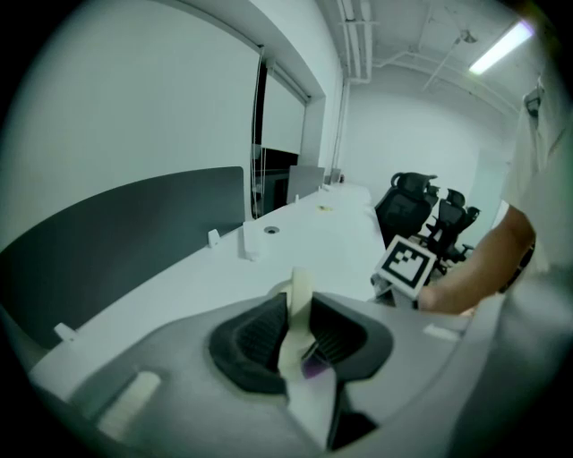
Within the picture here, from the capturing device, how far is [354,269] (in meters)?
0.40

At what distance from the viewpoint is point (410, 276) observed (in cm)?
12.9

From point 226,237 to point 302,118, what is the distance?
139.4 cm

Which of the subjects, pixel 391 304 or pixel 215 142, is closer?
pixel 391 304

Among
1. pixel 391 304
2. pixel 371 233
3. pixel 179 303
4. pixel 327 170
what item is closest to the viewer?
pixel 391 304

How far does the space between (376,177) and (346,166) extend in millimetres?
608

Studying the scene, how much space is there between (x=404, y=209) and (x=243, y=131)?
1069 millimetres

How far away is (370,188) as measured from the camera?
2.31 m

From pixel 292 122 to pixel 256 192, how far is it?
0.78 m

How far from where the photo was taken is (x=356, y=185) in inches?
91.89

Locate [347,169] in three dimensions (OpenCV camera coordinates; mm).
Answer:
(1071, -1110, 2358)

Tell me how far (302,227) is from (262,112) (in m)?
0.79

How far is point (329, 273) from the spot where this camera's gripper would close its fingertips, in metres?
0.30

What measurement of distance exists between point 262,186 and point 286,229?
0.51 m

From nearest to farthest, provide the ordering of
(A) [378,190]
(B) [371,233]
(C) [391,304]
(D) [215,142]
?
1. (C) [391,304]
2. (D) [215,142]
3. (B) [371,233]
4. (A) [378,190]

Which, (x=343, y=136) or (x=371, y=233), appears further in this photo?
(x=343, y=136)

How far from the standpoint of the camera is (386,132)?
71.41 inches

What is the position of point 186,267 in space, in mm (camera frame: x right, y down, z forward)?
(-305, 115, 326)

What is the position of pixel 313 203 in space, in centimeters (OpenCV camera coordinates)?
(16.1, -17.5, 96.6)

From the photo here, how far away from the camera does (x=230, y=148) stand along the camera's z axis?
57.2 centimetres

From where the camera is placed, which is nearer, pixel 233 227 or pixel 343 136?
pixel 233 227

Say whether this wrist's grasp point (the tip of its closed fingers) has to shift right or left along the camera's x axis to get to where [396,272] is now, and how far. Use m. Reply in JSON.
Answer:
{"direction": "right", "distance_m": 0.124}

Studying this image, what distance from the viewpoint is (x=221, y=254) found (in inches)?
15.65

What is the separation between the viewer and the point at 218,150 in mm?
518

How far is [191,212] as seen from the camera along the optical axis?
32.9cm

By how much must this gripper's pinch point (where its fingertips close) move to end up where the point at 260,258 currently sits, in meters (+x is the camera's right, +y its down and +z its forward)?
(-0.106, 0.042, 0.299)

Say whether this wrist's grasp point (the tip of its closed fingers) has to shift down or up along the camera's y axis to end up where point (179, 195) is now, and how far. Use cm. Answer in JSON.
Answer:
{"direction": "up", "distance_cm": 13.6}
